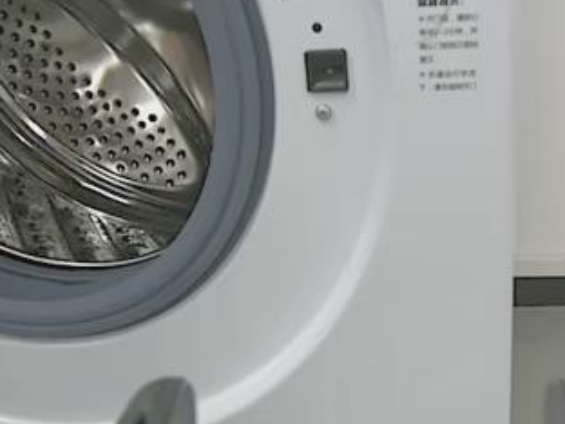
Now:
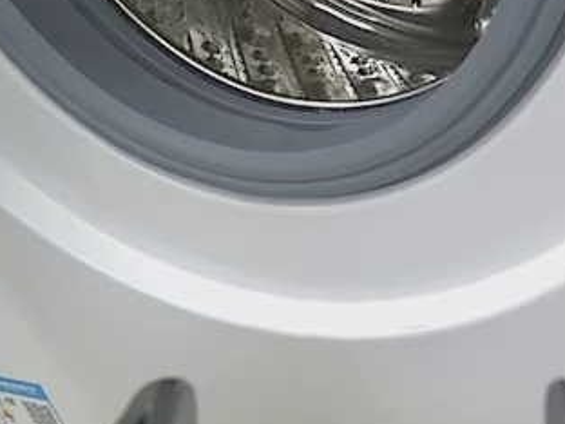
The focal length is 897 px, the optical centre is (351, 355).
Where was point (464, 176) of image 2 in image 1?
[191, 314]
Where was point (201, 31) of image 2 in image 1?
out of view
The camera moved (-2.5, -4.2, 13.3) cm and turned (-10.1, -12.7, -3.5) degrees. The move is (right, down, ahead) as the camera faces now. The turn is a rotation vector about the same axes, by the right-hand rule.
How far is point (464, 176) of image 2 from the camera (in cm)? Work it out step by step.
In image 1: (191, 314)
Lens distortion: small
With the camera's turn undone = (191, 314) rotated by (10.1, 12.7, 3.5) degrees = (398, 150)
Shift in x = 398 − 464 = -66 px
Pixels from centre = 398 − 351 = 47 px
Depth = (focal length × move right − pixels from centre × move ahead) / shift = (897 × (-2.5) − 47 × 13.3) / (-66) = (-2242.5 − 625.1) / (-66) = -2867.6 / (-66) = 43.4 cm
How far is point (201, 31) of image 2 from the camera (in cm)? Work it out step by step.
In image 1: out of view, so can't triangulate
Depth by eye ≈ 58.1 cm
